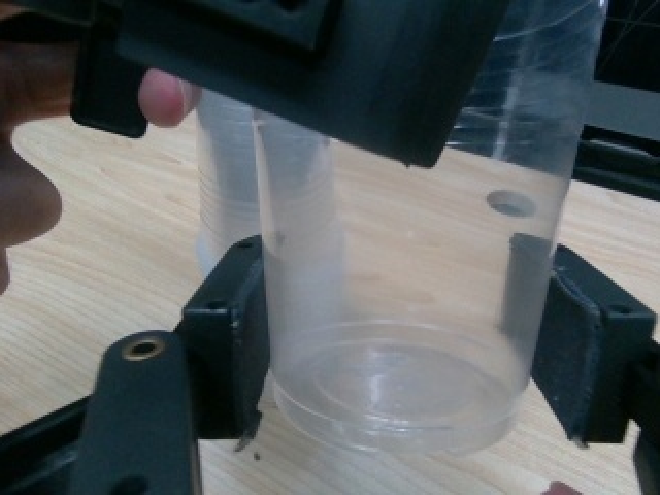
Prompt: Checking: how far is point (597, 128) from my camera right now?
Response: 189.4 centimeters.

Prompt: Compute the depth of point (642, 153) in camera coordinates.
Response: 186.5 centimeters.

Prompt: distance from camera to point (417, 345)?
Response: 7.9 centimeters.

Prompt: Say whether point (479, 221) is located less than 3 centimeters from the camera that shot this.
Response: Nope.

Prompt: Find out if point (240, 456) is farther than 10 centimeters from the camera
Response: Yep.

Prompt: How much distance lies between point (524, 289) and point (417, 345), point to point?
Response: 2.1 centimeters.

